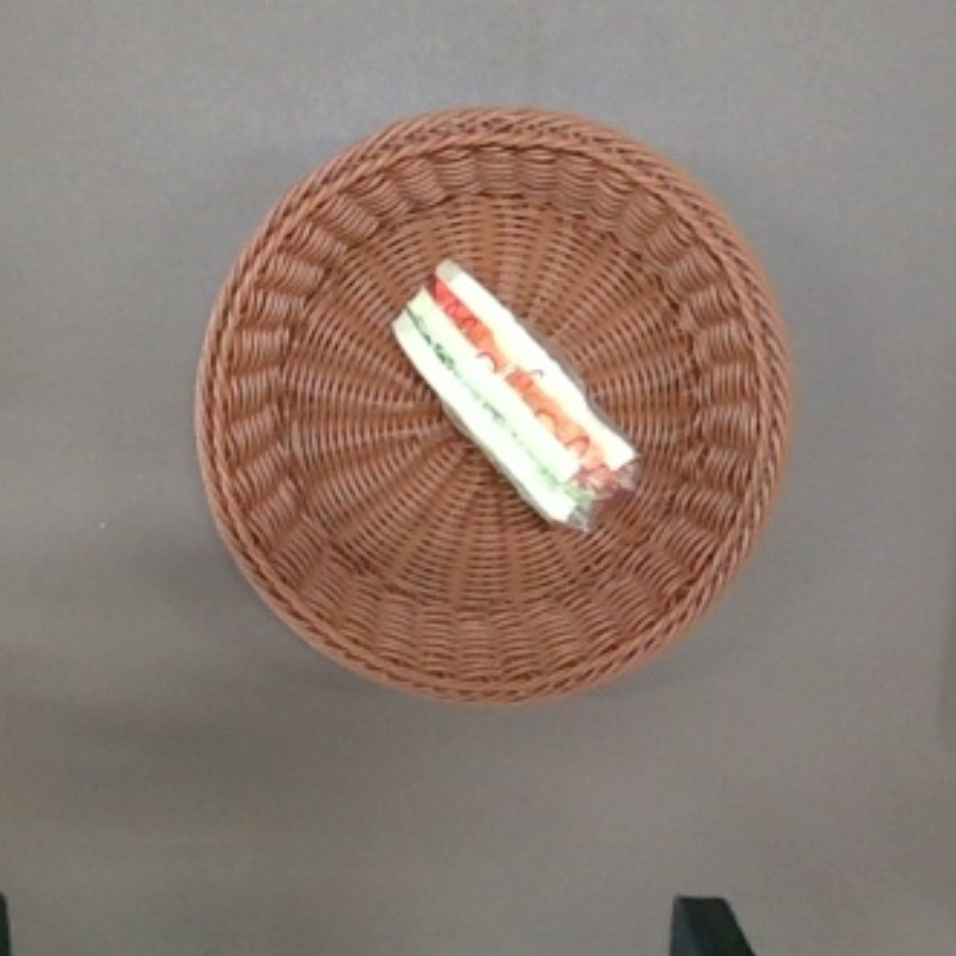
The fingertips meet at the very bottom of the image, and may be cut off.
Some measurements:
What's the planar correction from the current tool axis to the sandwich?
Options: right by 51 mm, down by 65 mm | left by 51 mm, down by 65 mm | left by 51 mm, up by 65 mm | right by 51 mm, up by 65 mm
=> right by 51 mm, up by 65 mm
Distance from the jaw tips to the sandwich along the approach axis?
Options: 1410 mm | 186 mm | 718 mm | 365 mm
=> 365 mm
